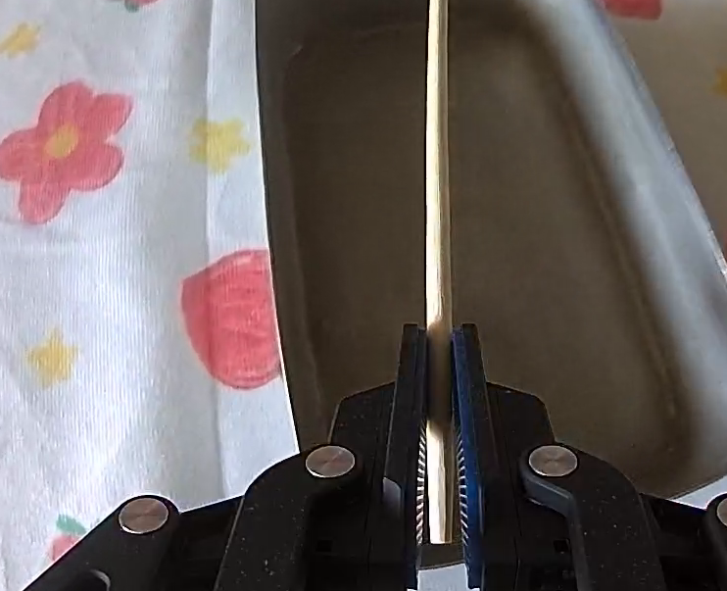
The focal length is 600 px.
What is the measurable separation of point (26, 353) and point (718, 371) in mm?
232

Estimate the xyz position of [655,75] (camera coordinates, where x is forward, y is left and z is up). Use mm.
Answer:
(238, -133, 97)

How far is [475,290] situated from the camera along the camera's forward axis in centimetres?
20.4

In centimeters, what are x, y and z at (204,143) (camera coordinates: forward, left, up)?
(22.8, 6.4, 5.8)

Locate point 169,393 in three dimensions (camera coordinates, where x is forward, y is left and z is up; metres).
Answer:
(0.194, 0.065, -0.034)

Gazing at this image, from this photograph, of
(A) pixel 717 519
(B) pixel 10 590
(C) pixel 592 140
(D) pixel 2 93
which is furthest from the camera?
(D) pixel 2 93

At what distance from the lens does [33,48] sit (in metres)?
0.25

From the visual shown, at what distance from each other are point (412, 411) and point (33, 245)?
0.19m

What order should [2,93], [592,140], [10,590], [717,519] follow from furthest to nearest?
[2,93] → [592,140] → [10,590] → [717,519]

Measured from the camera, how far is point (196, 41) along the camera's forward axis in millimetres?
249

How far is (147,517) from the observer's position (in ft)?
0.23

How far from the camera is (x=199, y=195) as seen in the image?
22.0cm

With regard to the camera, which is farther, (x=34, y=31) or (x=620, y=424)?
(x=34, y=31)

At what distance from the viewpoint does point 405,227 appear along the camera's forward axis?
0.21 metres

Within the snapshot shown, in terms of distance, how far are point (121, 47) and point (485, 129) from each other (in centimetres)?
17.2

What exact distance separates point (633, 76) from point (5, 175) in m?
0.25

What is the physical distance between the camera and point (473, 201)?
216 mm

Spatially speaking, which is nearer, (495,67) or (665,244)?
(665,244)

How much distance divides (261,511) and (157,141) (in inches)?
7.64

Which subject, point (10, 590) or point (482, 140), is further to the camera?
point (482, 140)

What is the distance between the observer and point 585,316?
0.20 meters

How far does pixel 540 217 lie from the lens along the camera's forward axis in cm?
21.3

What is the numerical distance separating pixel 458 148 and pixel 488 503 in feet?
0.57
